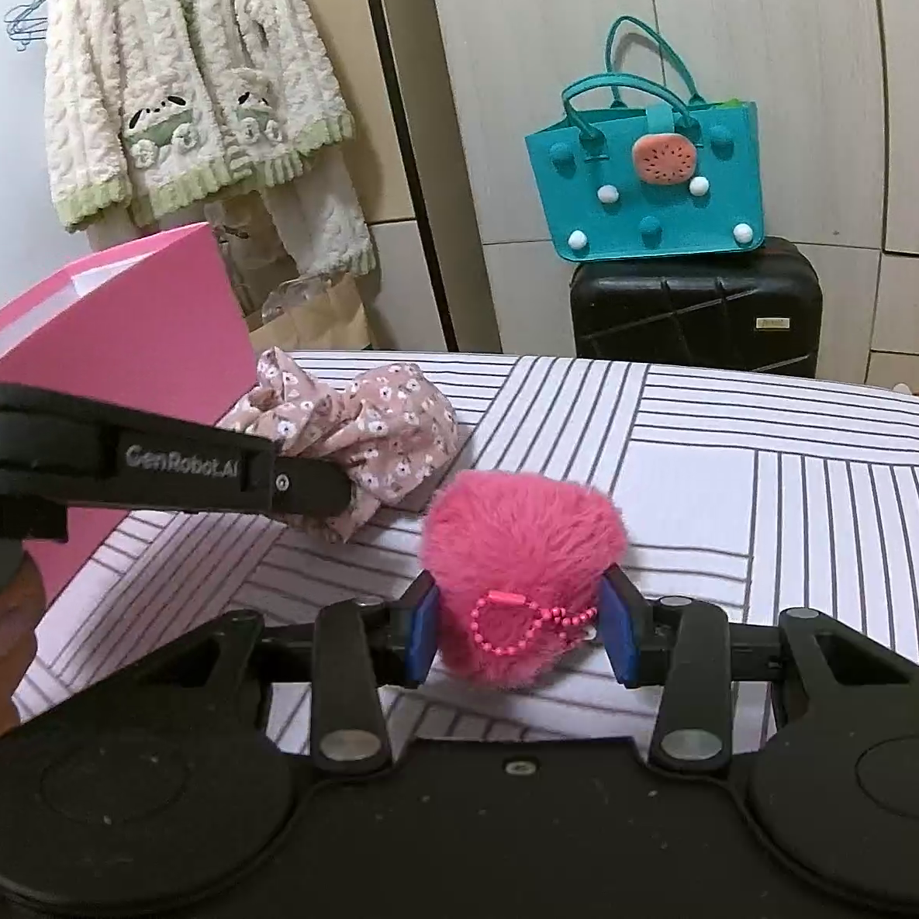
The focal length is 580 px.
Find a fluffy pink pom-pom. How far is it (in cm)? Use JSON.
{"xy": [539, 539], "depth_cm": 14.4}
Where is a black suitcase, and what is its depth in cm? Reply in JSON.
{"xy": [729, 311], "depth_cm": 69.1}
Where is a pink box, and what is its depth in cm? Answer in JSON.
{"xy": [134, 325], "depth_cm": 24.2}
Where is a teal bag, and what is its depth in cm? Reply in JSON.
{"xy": [665, 178], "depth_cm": 63.7}
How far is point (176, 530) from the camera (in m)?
0.234
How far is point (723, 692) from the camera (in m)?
0.072
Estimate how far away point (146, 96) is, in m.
0.629
